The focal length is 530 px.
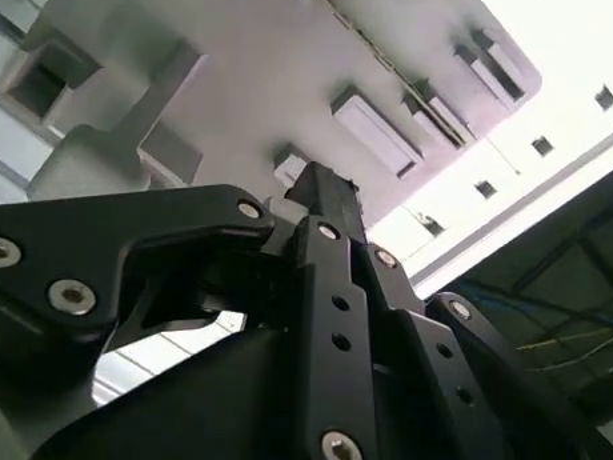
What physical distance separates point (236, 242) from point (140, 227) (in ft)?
0.076

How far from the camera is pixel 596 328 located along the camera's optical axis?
1.463 m

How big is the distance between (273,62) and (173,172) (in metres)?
0.078

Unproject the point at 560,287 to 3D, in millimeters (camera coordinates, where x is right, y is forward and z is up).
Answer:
(653, 1380, -147)

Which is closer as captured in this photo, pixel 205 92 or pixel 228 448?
pixel 228 448

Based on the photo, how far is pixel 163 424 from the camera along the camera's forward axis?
66 millimetres

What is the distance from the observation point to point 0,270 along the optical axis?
2.76 inches

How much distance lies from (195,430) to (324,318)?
30mm

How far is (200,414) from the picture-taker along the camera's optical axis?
7.0 centimetres

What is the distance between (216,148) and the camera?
11.88 inches

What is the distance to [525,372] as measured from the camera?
10.9 cm

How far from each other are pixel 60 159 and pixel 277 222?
73mm

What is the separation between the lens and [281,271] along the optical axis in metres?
0.116

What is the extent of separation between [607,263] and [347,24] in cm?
131.0

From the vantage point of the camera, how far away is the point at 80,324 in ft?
0.226

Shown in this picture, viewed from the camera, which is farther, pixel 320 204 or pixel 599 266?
pixel 599 266

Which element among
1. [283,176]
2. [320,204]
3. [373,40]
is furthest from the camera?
[283,176]

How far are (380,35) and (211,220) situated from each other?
19.7cm

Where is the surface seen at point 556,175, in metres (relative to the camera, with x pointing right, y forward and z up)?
(0.151, 0.324, 0.033)

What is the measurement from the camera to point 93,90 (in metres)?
0.283

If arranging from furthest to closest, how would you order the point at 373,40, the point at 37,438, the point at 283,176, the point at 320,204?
the point at 283,176 → the point at 373,40 → the point at 320,204 → the point at 37,438

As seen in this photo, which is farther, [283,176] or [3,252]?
[283,176]

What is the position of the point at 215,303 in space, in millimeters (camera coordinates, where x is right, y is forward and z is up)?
(-20, 114, -16)
